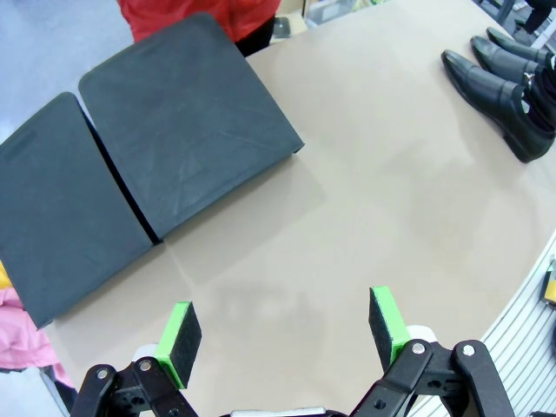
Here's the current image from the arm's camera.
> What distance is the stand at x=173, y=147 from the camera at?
Estimated at 360 millimetres.
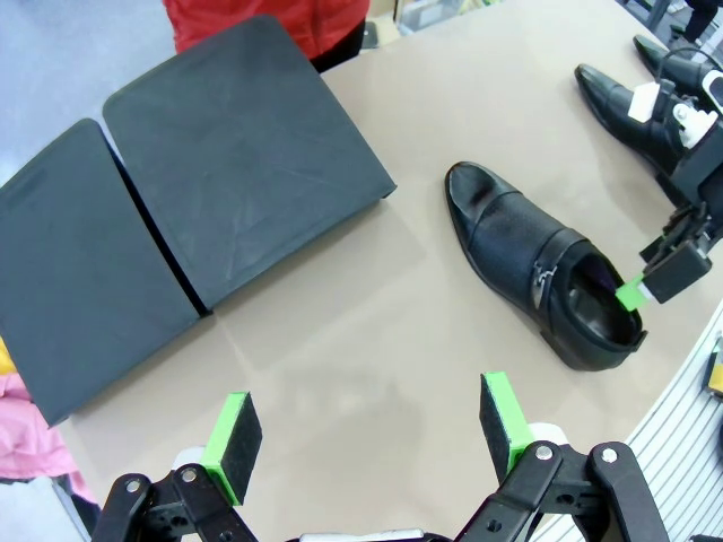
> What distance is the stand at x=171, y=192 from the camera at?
Estimated at 349 millimetres.
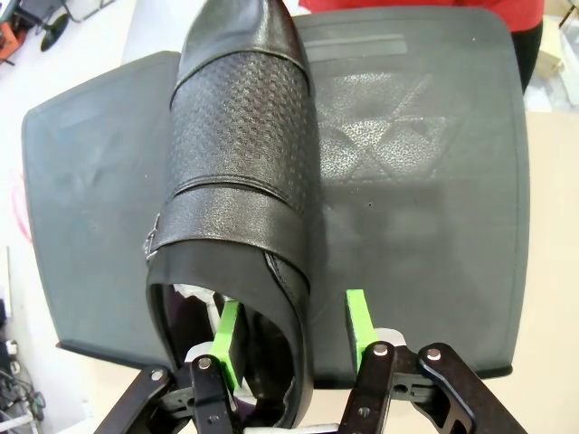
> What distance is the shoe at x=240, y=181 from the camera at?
Estimated at 127 millimetres.
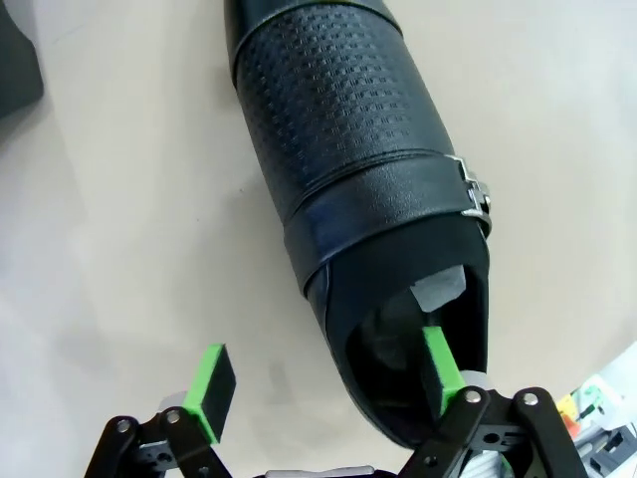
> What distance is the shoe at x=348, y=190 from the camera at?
Estimated at 112 millimetres.
